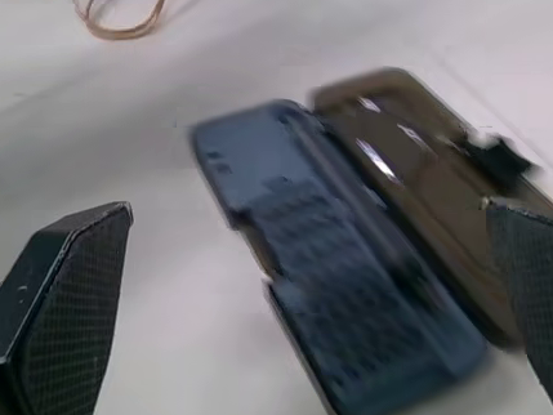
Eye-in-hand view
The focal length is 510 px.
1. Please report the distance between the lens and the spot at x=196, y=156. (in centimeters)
32.9
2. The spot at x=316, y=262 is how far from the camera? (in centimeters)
27.0
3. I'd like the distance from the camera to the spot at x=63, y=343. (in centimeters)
6.8
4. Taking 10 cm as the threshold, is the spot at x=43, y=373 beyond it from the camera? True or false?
false
